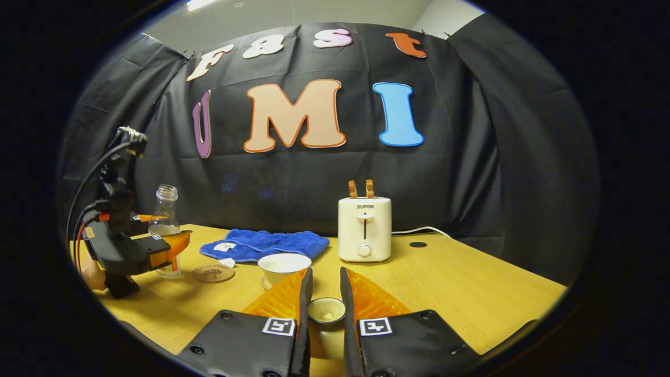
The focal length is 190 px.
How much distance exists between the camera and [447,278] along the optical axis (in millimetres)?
264

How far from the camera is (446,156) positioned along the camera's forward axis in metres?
0.576

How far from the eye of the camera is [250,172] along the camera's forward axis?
0.628 metres

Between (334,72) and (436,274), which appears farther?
(334,72)

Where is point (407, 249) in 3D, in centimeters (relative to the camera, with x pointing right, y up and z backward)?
(21.1, -19.9, -47.1)

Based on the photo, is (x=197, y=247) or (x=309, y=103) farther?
(x=309, y=103)

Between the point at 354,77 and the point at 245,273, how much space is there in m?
0.813

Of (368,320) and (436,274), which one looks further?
(436,274)

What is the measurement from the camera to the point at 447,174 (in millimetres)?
579

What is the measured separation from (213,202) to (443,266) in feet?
2.781

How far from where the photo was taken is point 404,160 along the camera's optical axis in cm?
60.5

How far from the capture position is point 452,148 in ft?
1.872

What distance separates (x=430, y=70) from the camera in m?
0.587

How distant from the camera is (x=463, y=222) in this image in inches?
22.96

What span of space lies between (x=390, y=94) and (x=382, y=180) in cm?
38.5

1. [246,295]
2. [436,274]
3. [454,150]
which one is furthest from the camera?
[454,150]

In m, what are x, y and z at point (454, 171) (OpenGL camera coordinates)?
(0.448, 0.071, -0.576)

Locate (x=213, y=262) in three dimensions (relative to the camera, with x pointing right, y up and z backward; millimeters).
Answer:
(-296, -205, -341)

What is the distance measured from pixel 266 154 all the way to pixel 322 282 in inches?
20.27

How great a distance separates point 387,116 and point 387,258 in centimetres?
53.4

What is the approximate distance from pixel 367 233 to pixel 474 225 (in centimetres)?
52.7

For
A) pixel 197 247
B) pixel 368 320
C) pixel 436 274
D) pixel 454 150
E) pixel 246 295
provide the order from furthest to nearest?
pixel 454 150 → pixel 197 247 → pixel 436 274 → pixel 246 295 → pixel 368 320

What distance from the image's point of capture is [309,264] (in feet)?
0.897
